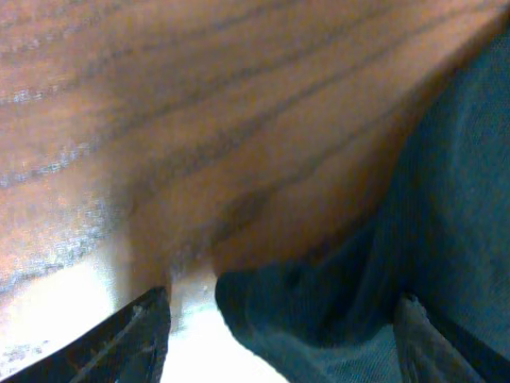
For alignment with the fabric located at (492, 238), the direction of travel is right.
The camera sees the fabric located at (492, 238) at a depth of 10.7 cm.
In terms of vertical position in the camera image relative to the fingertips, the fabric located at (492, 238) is further up.
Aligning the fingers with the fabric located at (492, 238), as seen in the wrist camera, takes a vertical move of 1.3 cm up.
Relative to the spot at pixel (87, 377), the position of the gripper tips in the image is higher.
